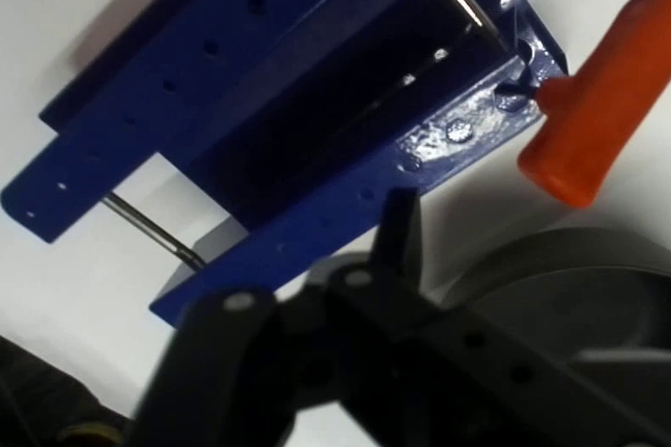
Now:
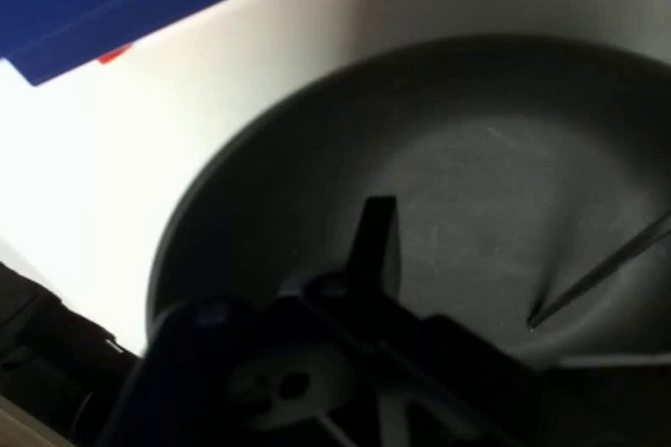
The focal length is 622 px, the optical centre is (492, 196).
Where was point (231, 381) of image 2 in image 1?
on the gripper
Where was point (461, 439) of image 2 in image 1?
on the gripper
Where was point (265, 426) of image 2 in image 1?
on the gripper
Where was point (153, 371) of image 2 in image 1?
on the gripper
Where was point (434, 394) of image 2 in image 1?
on the gripper
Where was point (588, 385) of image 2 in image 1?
on the gripper
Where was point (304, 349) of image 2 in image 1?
on the gripper
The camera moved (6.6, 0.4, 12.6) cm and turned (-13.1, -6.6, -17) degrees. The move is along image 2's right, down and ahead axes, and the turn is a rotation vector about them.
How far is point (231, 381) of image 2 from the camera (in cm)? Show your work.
Match in image 1: it moves with the camera, so can't triangulate
Depth ~ 8.7 cm
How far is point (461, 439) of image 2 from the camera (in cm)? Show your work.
Match in image 1: it moves with the camera, so can't triangulate
Depth ~ 8.2 cm
